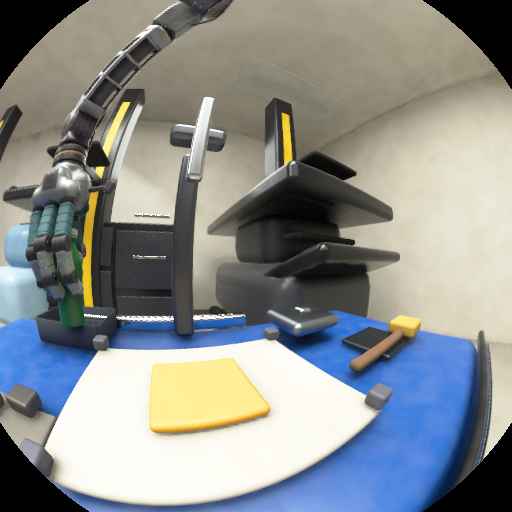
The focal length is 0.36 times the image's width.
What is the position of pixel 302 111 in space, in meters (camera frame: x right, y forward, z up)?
(0.800, 2.415, 2.487)

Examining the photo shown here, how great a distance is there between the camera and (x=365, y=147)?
2478 millimetres

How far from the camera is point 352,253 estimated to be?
756 mm

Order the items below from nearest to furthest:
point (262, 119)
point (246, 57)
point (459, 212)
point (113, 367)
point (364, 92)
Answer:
point (113, 367) < point (459, 212) < point (246, 57) < point (364, 92) < point (262, 119)

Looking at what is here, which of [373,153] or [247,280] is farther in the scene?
[373,153]

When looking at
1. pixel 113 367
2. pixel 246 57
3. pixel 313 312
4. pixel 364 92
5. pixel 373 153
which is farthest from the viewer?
pixel 373 153

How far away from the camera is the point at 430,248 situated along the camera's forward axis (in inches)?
64.67

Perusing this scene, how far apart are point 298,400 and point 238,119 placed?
3.734 m

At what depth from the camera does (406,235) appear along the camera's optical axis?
1.987 m

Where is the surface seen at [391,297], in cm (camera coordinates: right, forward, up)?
(201.5, 217.3, -61.7)

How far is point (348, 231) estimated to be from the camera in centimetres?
299.7

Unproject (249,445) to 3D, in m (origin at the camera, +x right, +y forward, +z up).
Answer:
(-0.005, 0.096, -0.160)

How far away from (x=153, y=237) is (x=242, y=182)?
221.7 cm

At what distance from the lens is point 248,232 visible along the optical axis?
146.7 centimetres

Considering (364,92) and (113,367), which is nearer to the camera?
(113,367)

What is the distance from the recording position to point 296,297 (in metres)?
0.907

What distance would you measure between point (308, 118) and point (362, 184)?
1.538 m

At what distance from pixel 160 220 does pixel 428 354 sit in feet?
10.296

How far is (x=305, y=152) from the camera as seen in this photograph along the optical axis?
12.433 ft

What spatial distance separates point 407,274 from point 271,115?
9.070ft

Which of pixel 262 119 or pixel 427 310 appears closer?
pixel 427 310

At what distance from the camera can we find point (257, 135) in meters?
3.251

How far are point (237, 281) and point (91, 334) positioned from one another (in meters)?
1.235
